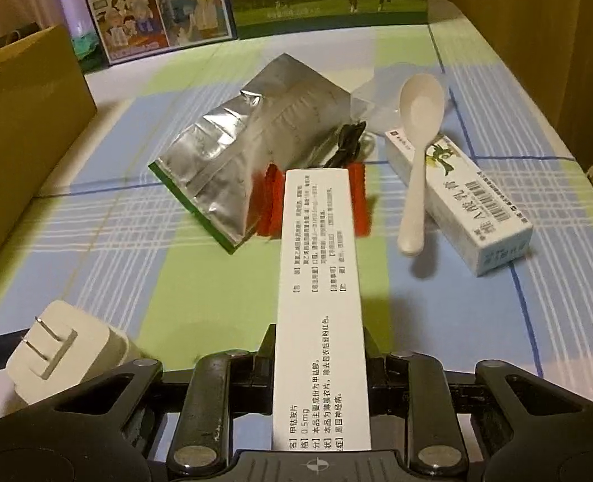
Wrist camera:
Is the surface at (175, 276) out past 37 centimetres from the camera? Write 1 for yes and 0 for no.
0

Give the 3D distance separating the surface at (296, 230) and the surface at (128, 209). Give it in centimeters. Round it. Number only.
24

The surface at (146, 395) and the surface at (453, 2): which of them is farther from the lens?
surface at (453, 2)

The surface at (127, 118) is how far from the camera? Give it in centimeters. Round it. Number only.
44

